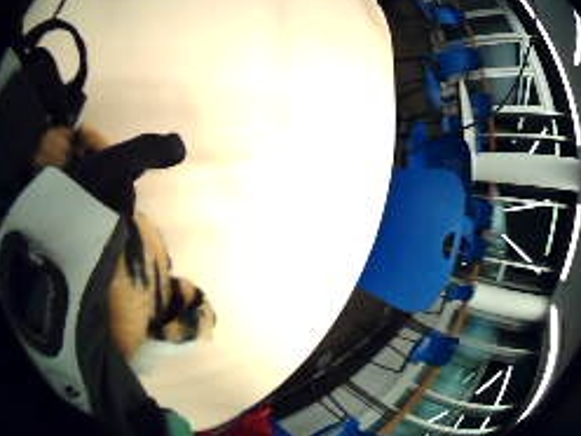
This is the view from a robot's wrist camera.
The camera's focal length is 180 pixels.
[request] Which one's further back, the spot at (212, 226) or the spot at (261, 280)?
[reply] spot at (261, 280)
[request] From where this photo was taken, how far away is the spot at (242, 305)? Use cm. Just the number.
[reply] 15.1
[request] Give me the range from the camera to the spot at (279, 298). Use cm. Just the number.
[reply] 17.1
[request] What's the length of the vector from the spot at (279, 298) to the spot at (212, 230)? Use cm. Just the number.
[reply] 9.7
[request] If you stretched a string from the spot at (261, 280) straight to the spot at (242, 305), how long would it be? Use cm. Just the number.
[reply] 3.1
